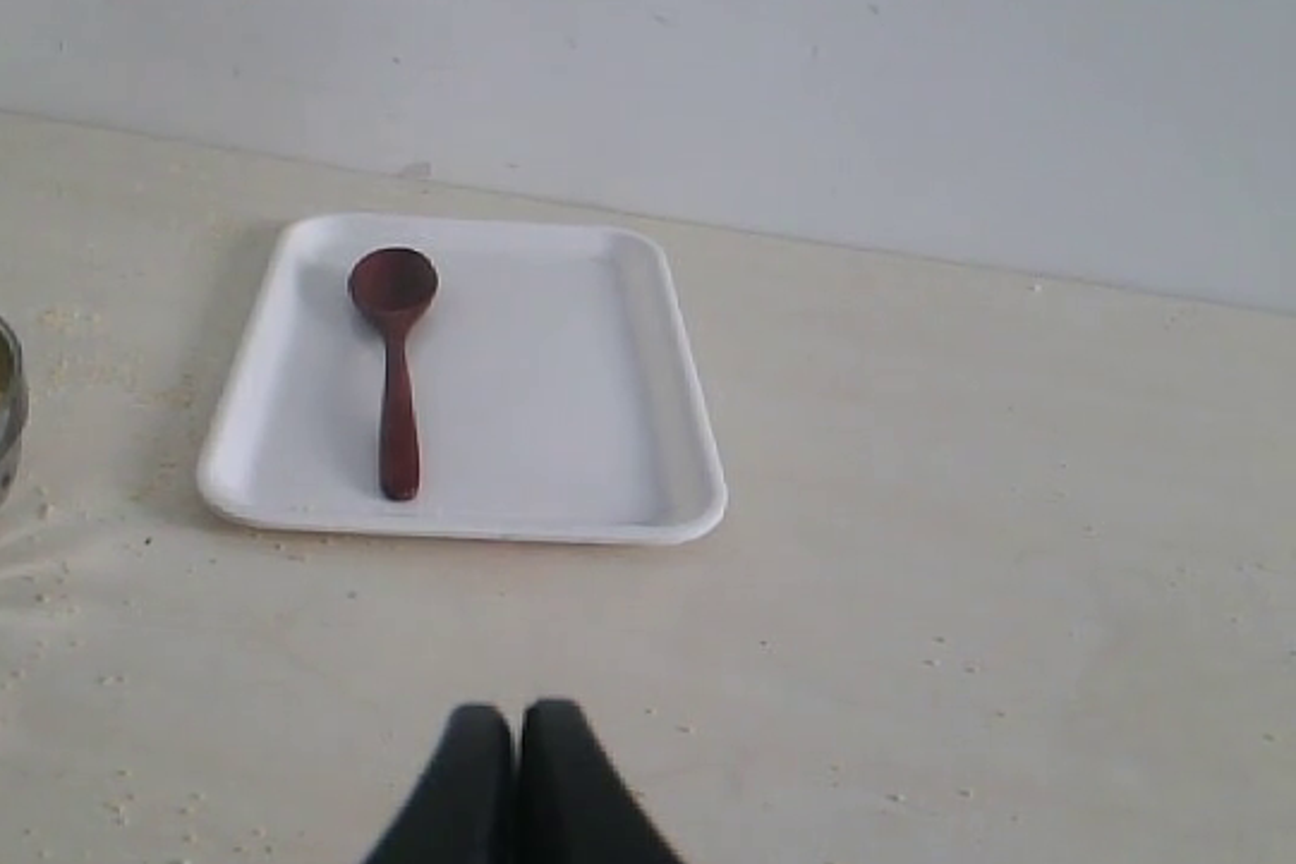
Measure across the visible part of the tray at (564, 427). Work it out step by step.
True span ≈ 19.3 cm
Edge pixels: (233, 366), (700, 389)
Span in the image = √((700 − 233)² + (389 − 366)²) = 468 px
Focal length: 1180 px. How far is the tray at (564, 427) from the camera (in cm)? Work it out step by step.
Depth = focal length × true span / span in the image = 1180 × 19.3 / 468 = 48.7 cm
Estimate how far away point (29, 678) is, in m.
0.36
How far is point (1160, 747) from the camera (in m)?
0.37
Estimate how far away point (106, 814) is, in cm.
32.0
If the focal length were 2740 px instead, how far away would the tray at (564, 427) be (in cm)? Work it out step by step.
Depth = focal length × true span / span in the image = 2740 × 19.3 / 468 = 113.0 cm
